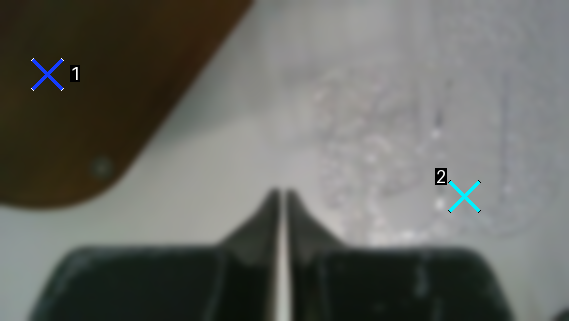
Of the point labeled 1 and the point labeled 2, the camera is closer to the point labeled 1.
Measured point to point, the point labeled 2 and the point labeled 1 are 0.31 m apart.
